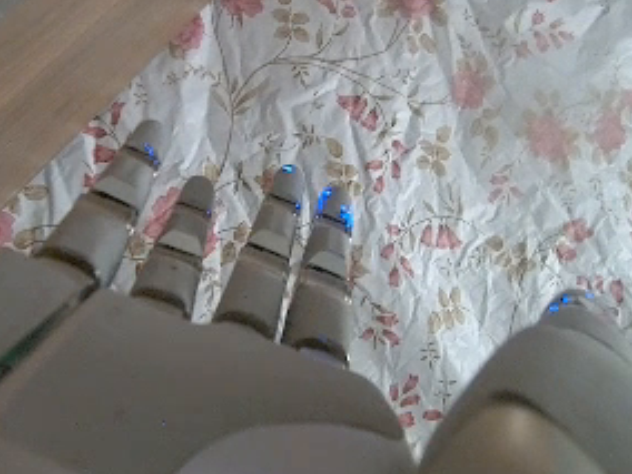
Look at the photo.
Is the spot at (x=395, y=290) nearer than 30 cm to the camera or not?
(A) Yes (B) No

B

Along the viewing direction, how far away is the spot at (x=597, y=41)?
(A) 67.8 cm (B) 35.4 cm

A

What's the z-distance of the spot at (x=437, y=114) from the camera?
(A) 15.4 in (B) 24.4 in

B

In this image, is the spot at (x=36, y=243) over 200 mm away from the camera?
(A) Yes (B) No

A

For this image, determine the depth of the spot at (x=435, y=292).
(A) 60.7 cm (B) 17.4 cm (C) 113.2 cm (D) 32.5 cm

A

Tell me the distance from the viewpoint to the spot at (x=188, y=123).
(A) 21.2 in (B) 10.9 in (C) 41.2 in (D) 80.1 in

A

